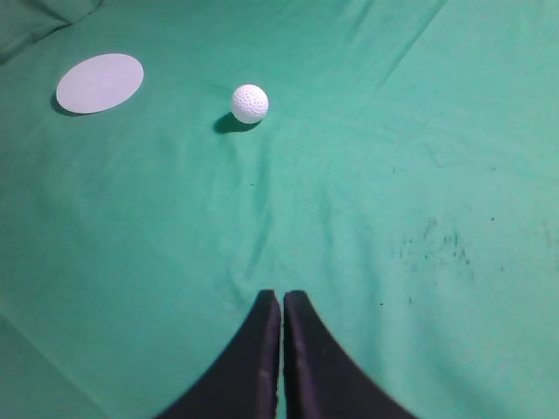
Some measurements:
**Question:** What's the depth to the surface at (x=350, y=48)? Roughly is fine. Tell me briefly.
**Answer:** Looks like 530 mm.

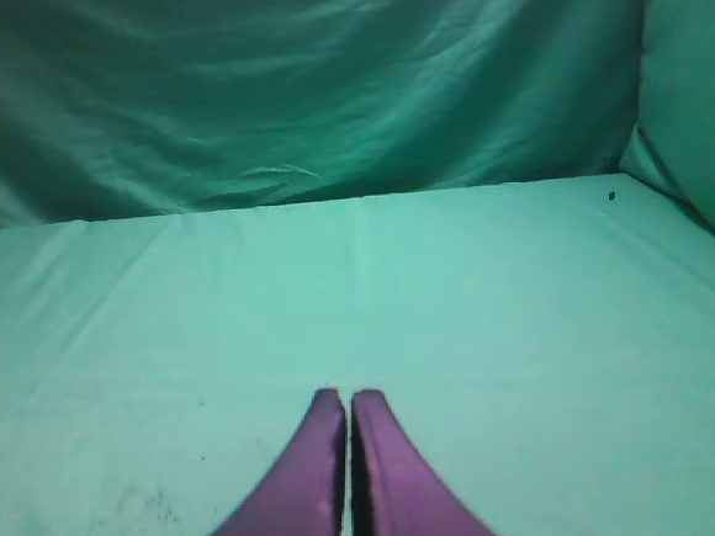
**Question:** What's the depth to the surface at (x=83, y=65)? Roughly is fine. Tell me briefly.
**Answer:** Looks like 700 mm.

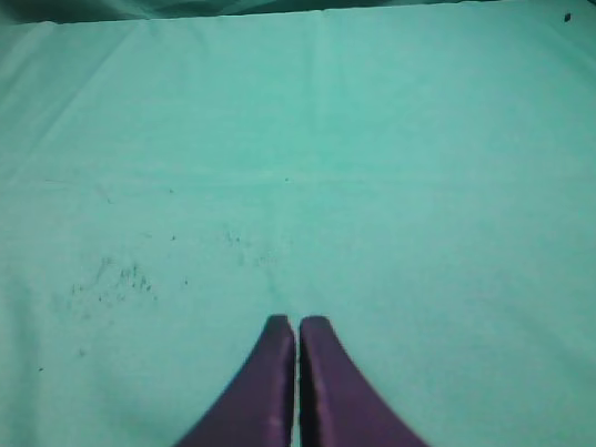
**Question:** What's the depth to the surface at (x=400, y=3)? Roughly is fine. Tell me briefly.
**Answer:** Looks like 658 mm.

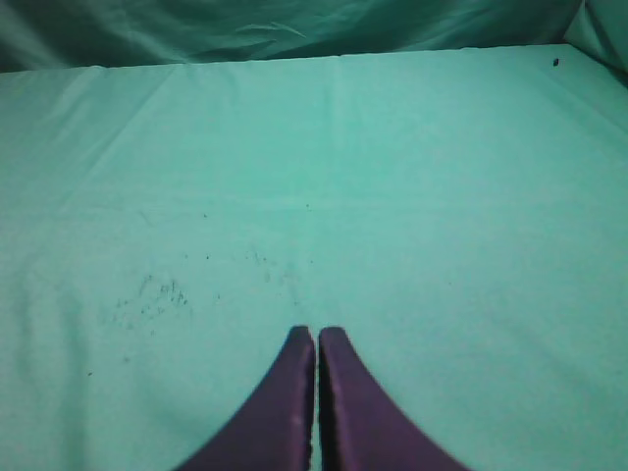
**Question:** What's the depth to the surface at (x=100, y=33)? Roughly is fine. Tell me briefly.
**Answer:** Looks like 721 mm.

